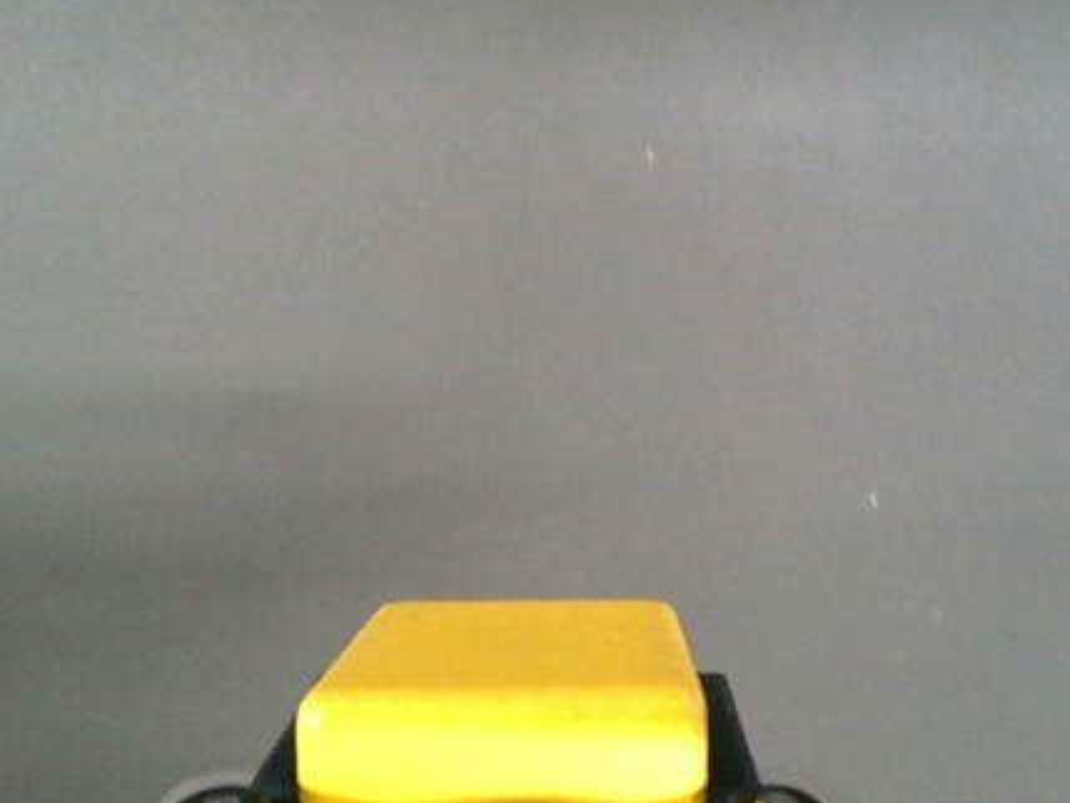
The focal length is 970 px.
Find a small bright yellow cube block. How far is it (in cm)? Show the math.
Location: (505, 754)
Edges: (300, 795), (702, 795)
Apparent span = 702 − 300 = 402 px
True span ≈ 4.9 cm
Distance = focal length × true span / apparent span = 970 × 4.9 / 402 = 11.8 cm
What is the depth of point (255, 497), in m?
0.558
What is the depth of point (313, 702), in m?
0.117
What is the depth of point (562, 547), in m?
0.568
